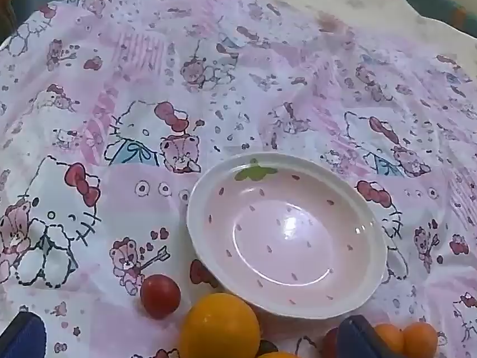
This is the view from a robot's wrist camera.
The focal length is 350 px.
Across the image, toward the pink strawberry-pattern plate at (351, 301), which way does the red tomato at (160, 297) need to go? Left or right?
right
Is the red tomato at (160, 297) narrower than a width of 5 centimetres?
yes
